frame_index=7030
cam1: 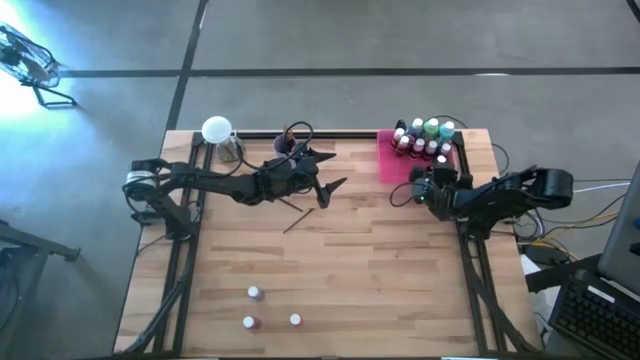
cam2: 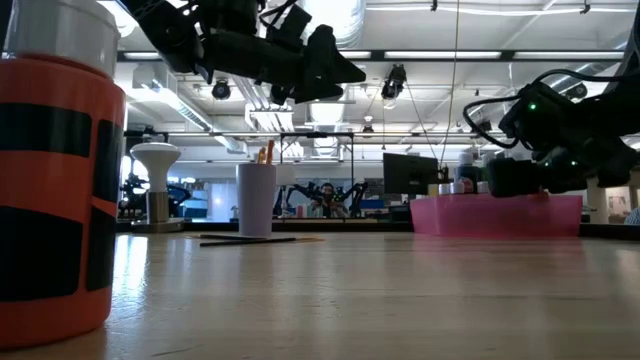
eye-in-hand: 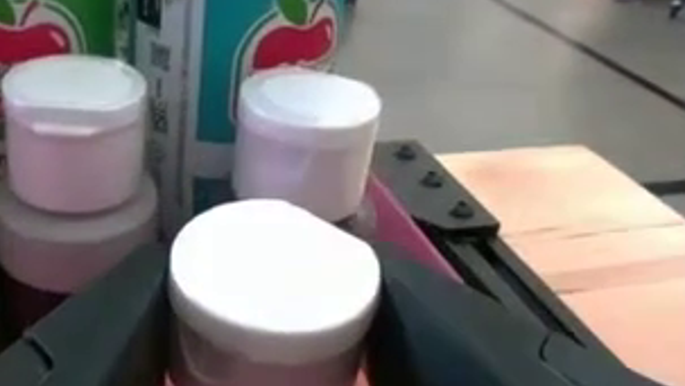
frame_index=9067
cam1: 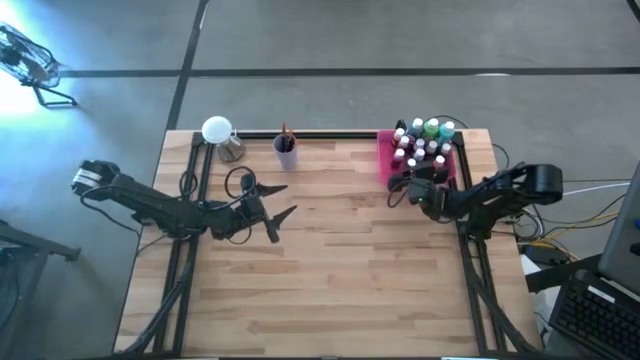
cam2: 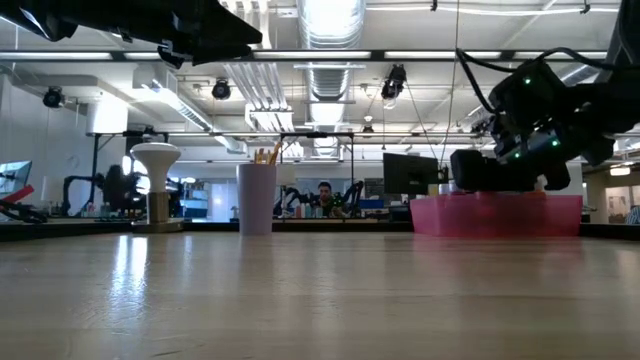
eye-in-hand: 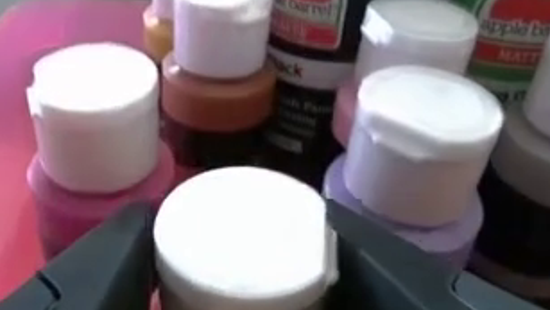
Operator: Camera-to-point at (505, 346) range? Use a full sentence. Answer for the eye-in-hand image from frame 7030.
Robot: The camera sees the point at (505, 346) at a depth of 3in.
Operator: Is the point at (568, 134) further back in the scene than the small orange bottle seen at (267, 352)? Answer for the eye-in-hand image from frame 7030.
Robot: Yes
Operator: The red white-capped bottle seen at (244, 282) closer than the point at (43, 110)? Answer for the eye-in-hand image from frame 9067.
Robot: Yes
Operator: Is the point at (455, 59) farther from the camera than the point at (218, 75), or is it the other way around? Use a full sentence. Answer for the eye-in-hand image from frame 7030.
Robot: Comparing the point at (455, 59) with the point at (218, 75), the object at greater depth is the point at (455, 59).
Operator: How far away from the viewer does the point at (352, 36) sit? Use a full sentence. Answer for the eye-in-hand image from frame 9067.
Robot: The camera sees the point at (352, 36) at a depth of 6in.
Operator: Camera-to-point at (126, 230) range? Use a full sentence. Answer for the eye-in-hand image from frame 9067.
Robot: Looking through the camera, the point at (126, 230) is about 3in away.
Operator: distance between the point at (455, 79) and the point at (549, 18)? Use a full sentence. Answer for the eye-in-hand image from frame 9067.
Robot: The Euclidean distance from the point at (455, 79) to the point at (549, 18) measures 2in.
